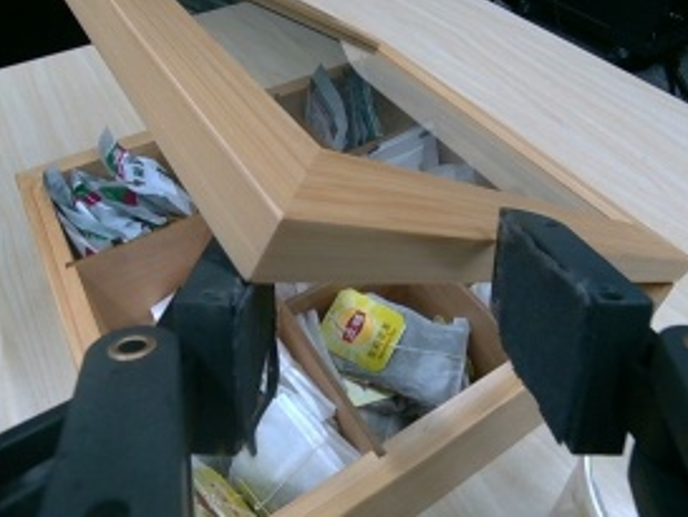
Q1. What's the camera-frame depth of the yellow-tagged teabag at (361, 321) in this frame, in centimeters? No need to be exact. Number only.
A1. 23

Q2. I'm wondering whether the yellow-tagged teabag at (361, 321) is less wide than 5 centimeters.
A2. Yes

